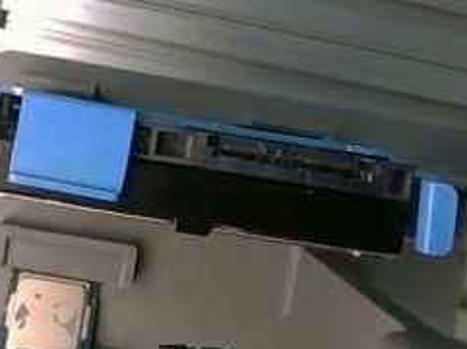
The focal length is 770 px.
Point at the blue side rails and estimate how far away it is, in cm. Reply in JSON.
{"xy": [435, 214], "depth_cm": 17.0}
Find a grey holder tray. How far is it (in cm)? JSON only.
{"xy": [376, 338], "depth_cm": 21.2}
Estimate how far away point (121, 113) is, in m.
0.174
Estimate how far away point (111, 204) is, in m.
0.176
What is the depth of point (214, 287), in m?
0.325
